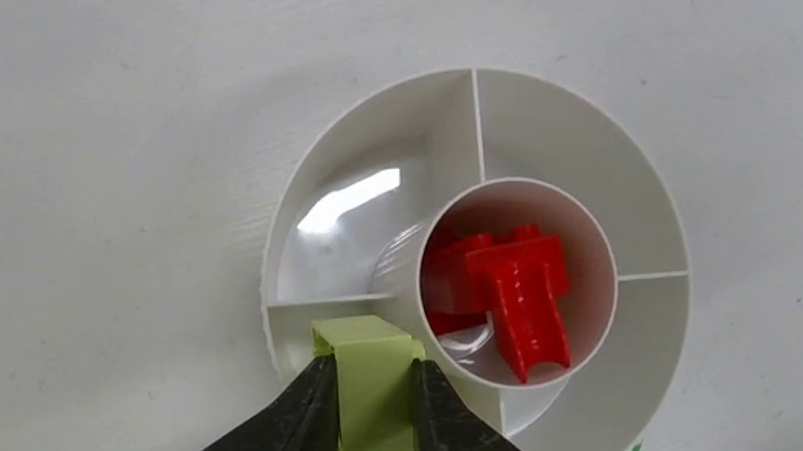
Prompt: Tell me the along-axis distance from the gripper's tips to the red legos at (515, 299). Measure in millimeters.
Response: Something like 29 mm.

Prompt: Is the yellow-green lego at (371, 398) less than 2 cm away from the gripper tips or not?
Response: Yes.

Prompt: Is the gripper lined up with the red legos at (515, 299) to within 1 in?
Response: No.

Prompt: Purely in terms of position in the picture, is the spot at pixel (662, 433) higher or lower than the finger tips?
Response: The spot at pixel (662, 433) is lower in the picture.

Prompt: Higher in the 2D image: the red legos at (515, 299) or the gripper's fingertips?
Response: The red legos at (515, 299) is higher in the 2D image.

